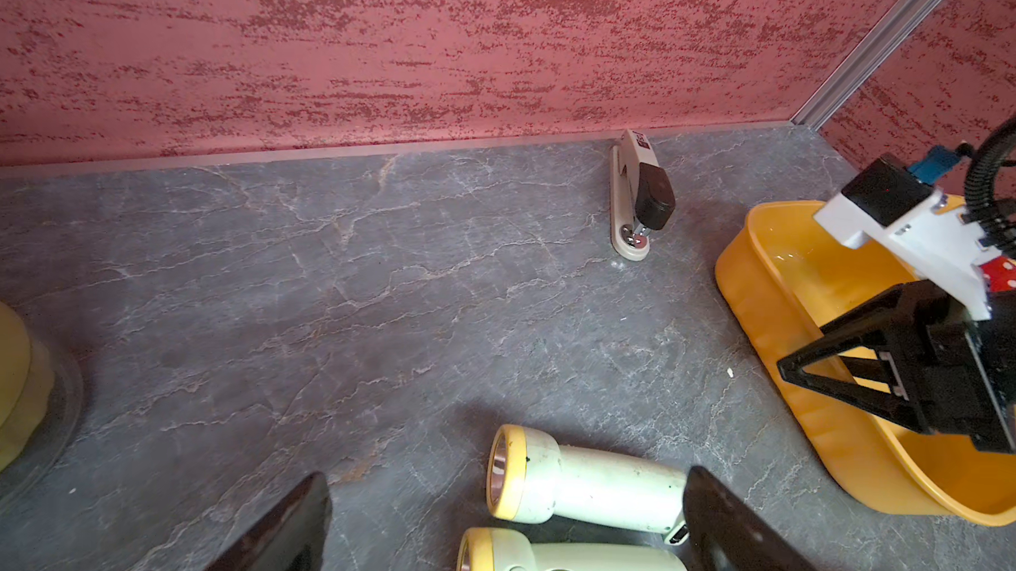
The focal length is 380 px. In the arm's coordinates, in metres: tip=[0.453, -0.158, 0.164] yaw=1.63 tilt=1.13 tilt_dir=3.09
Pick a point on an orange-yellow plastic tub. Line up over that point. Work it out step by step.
Orange-yellow plastic tub: pixel (907, 481)
Spot straight below the gripper: (446, 540)
Error right in the picture: about 0.288 m
Error up in the picture: about 0.029 m
Picture right, in the arm's axes = (cos(yaw), sin(yaw)) = (cos(1.63), sin(1.63)) = (-0.059, 0.998)
Picture up, in the arm's axes = (-sin(yaw), cos(yaw)) = (-0.998, -0.059)
Move = error right * picture right + error up * picture up = 0.288 * (-0.059, 0.998) + 0.029 * (-0.998, -0.059) = (-0.046, 0.286) m
New position = tip + move = (0.453, -0.158) + (-0.046, 0.286) = (0.407, 0.128) m
Length of the move = sqrt((-0.046)^2 + 0.286^2) = 0.290 m
Already lined up (within 0.02 m)? 0.290 >= 0.02, so no
